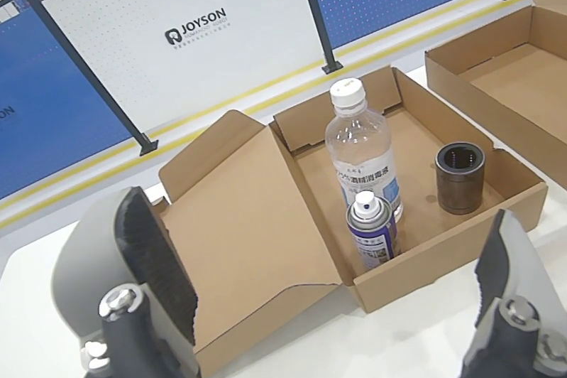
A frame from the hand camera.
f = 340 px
(1) How wide does the dark metal cylinder sleeve measure, in inches?
Solution: 1.9 inches
(2) Let me know the depth of the bottle seen at (359, 139). [inches]
Solution: 12.5 inches
(3) Of the dark metal cylinder sleeve and the spray can, which one is farther from the camera?
Solution: the dark metal cylinder sleeve
(4) What would a ruler say the dark metal cylinder sleeve is, lengthwise, in inches?
Solution: 3.2 inches
